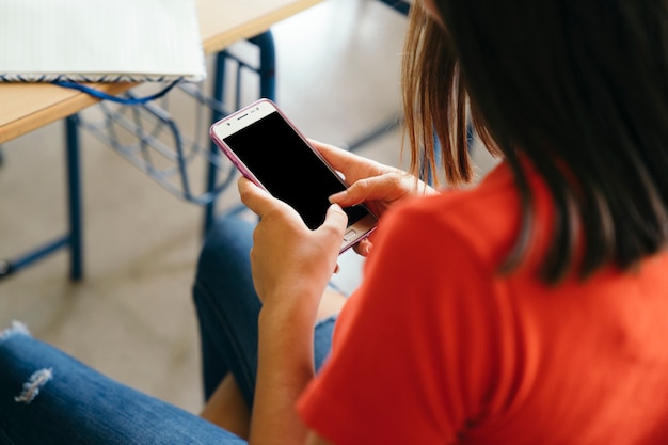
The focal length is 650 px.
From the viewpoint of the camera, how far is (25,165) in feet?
5.17

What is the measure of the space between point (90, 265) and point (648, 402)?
1238 millimetres

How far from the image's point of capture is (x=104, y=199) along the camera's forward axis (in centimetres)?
155

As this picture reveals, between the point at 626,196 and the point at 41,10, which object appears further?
the point at 41,10

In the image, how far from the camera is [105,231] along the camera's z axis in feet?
4.89

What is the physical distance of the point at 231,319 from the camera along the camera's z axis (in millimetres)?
829

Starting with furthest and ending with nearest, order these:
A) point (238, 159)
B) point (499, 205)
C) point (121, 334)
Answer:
1. point (121, 334)
2. point (238, 159)
3. point (499, 205)

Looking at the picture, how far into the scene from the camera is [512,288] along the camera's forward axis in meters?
0.35

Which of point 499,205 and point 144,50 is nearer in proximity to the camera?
point 499,205

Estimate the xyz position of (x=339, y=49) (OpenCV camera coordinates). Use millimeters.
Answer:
(19, -549, 2076)

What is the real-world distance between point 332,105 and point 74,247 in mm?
850

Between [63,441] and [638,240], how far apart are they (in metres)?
0.58

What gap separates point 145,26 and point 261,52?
191 millimetres

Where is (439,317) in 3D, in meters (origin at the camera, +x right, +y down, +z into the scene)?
(0.06, 0.05, 0.36)

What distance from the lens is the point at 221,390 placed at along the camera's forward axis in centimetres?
82

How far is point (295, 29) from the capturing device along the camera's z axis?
2.12 m

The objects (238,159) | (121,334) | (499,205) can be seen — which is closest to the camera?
(499,205)

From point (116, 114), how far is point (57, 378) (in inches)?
28.8

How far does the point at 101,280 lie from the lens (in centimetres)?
141

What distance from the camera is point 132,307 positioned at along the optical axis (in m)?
1.37

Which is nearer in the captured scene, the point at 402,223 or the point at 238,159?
the point at 402,223

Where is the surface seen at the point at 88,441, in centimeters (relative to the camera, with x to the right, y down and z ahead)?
(-25, 22, 67)

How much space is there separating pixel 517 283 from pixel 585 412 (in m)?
0.12
